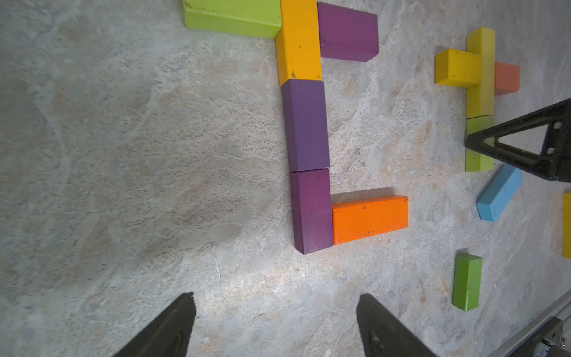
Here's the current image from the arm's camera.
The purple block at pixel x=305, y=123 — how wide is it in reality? about 3.1cm
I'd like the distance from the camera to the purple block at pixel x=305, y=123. about 14.1cm
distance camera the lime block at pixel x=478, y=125 about 23.0cm
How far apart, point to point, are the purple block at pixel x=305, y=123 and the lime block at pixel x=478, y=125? about 23.1cm
